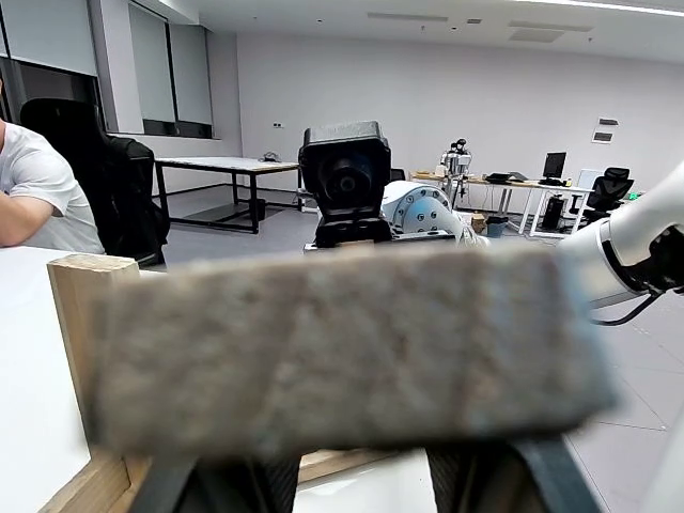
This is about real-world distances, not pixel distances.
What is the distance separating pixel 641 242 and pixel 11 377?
2.151 feet

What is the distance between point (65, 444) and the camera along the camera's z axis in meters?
0.316

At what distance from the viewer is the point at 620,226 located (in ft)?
0.868

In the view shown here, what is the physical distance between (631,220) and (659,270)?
4.4 cm

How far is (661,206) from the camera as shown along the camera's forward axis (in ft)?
0.783

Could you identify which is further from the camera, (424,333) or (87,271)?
(87,271)

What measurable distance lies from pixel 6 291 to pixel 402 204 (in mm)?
710

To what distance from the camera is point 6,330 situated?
45.5 centimetres

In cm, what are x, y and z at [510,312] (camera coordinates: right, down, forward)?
(2.5, 0.6, 5.0)

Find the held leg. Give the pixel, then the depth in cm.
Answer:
(353, 354), 5.1 cm

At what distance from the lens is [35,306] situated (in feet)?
1.712

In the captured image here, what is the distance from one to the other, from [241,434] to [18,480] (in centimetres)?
39.6

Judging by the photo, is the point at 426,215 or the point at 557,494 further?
the point at 426,215

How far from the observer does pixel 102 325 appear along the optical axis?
55mm

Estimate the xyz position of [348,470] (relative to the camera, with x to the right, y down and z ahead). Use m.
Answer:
(-0.003, 0.181, 0.302)

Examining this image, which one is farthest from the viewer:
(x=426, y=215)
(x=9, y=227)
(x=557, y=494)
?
(x=9, y=227)

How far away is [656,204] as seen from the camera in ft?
0.790

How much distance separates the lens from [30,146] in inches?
34.08
